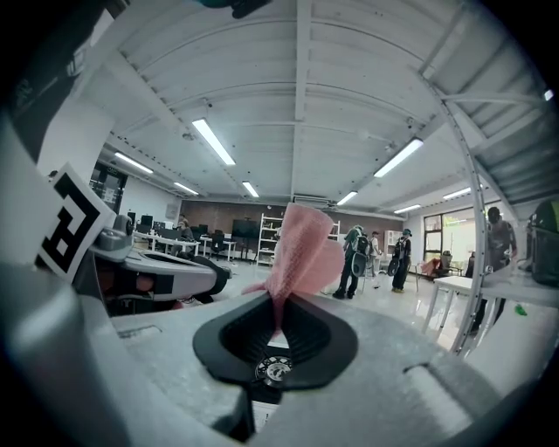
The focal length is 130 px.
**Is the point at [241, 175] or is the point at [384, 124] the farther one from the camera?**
point at [241, 175]

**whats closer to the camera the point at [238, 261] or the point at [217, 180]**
point at [217, 180]

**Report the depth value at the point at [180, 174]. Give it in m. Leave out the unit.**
3.72

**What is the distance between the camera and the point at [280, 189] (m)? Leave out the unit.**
4.54

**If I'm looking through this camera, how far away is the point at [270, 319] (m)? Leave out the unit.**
0.09

